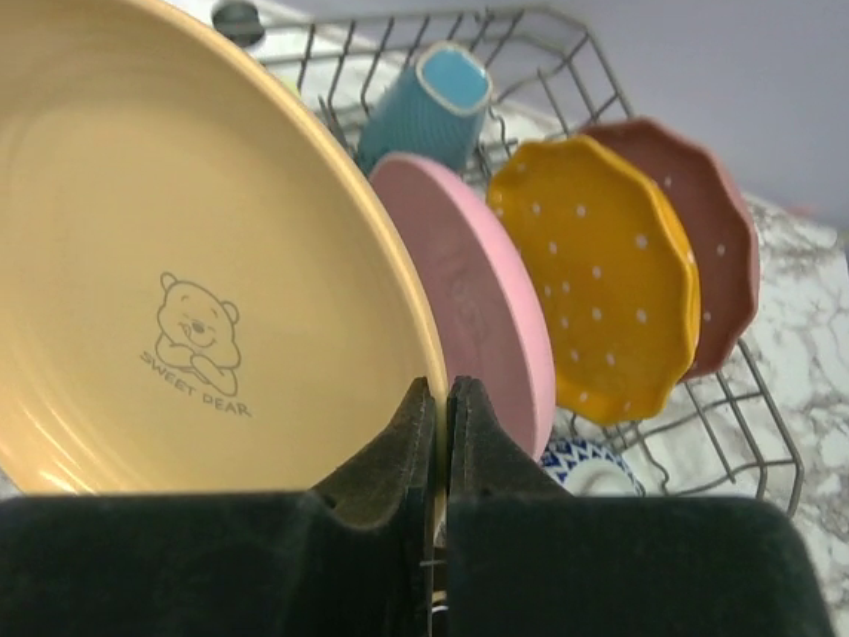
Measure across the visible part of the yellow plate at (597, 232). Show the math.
True size ≈ 17.7 cm
Edges: (560, 141), (655, 413)
Size in the image = √((655 - 560)² + (413 - 141)²) = 288 px
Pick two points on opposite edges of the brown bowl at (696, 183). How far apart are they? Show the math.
True size ≈ 15.0 cm
Edges: (644, 119), (735, 340)
Size in the image = √((735 - 644)² + (340 - 119)²) = 239 px
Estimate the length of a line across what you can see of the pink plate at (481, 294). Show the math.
True size ≈ 15.6 cm
Edges: (421, 158), (540, 454)
Size in the image = √((540 - 421)² + (454 - 158)²) = 319 px
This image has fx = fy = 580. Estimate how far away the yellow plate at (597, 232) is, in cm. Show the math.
Distance from the camera = focal length × true size / size in the image = 580 × 17.7 / 288 = 35.6 cm
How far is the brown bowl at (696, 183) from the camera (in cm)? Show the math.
Distance from the camera = focal length × true size / size in the image = 580 × 15.0 / 239 = 36.4 cm
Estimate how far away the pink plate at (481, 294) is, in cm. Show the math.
Distance from the camera = focal length × true size / size in the image = 580 × 15.6 / 319 = 28.4 cm
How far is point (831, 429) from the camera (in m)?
0.617
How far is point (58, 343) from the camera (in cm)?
18.3
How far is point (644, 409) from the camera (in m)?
0.366
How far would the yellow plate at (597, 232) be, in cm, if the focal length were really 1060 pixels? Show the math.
Distance from the camera = focal length × true size / size in the image = 1060 × 17.7 / 288 = 65.1 cm
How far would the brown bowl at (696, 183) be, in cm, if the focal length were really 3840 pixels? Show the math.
Distance from the camera = focal length × true size / size in the image = 3840 × 15.0 / 239 = 241.0 cm
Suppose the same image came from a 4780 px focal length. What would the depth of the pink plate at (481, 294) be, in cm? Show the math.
Distance from the camera = focal length × true size / size in the image = 4780 × 15.6 / 319 = 233.8 cm
